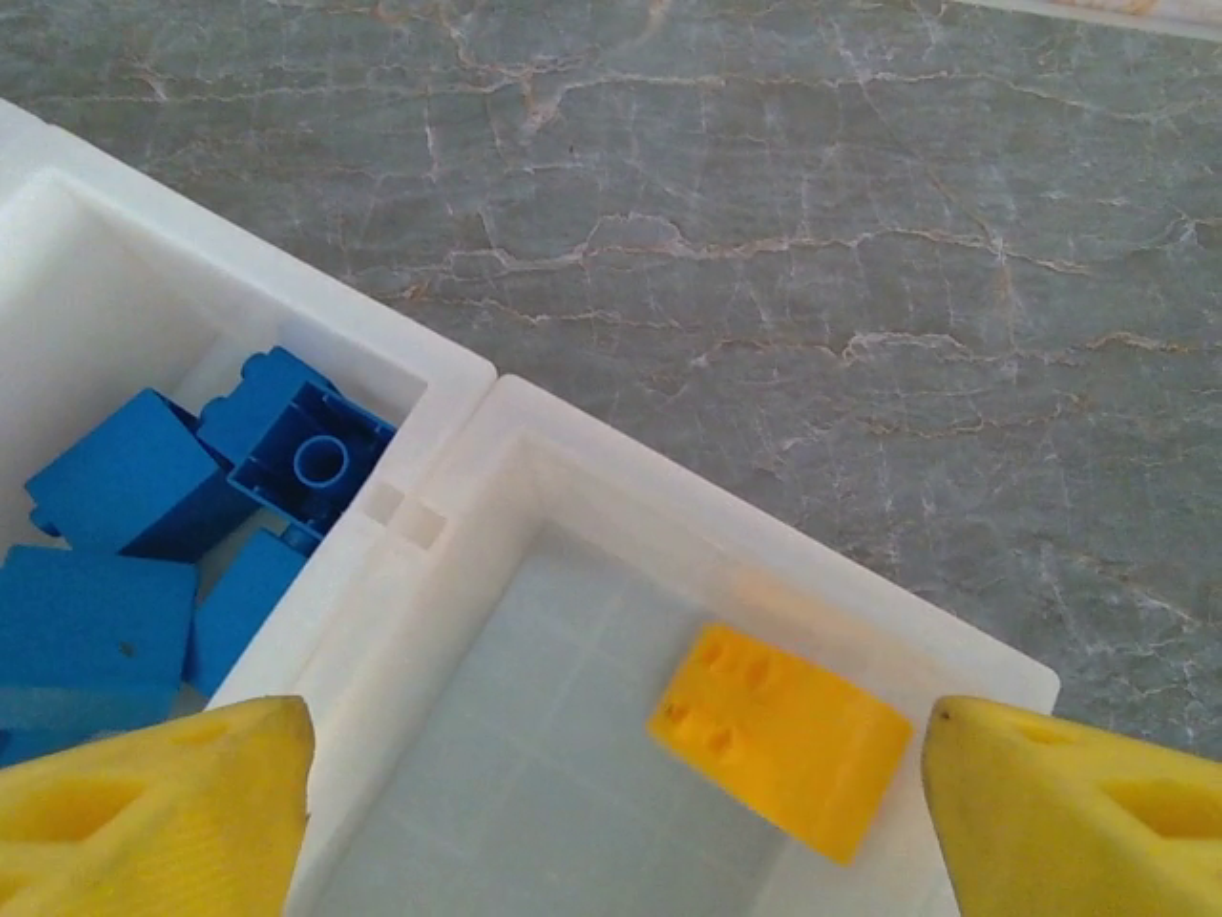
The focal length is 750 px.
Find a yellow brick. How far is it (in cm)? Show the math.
Pixel: (779, 736)
Edge pixels: (676, 672), (883, 796)
Size in the image = sqrt((883 - 676)^2 + (796 - 672)^2) = 241 px
Actual size ≈ 5.4 cm
Depth = focal length * actual size / size in the image = 750 * 5.4 / 241 = 16.8 cm
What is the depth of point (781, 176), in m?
0.259
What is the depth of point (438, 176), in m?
0.258
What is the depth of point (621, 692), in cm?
20.4
